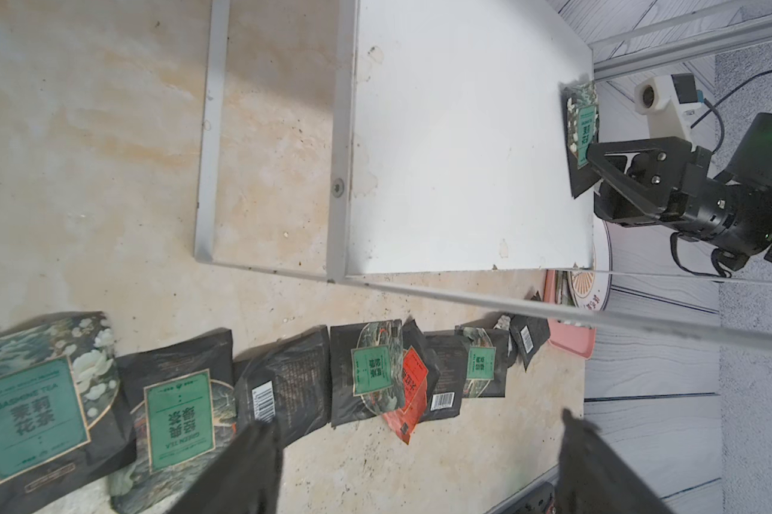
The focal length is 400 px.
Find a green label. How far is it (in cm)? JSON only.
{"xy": [30, 414], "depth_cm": 20.9}
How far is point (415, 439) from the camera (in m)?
0.425
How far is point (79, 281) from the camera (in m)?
0.229
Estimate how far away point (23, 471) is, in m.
0.208
